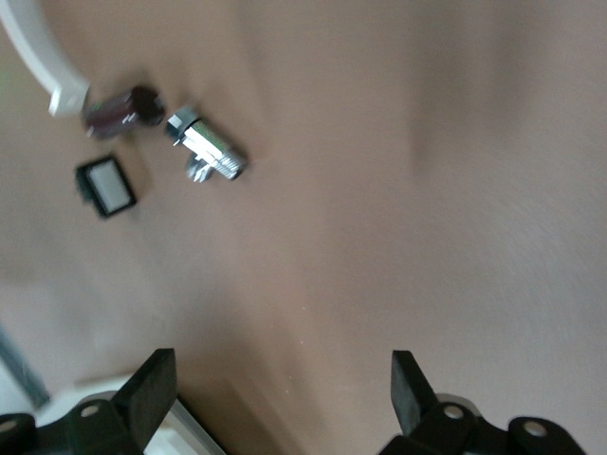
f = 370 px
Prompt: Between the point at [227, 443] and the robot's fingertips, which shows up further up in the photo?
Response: The robot's fingertips are further up in the photo.

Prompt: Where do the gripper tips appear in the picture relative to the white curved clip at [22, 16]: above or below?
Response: In the picture, the gripper tips are below the white curved clip at [22, 16].

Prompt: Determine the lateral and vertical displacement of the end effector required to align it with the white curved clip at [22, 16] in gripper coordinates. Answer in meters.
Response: It's 0.195 m to the left and 0.208 m up in the gripper's frame.

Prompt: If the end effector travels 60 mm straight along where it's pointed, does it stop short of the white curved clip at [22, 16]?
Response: yep

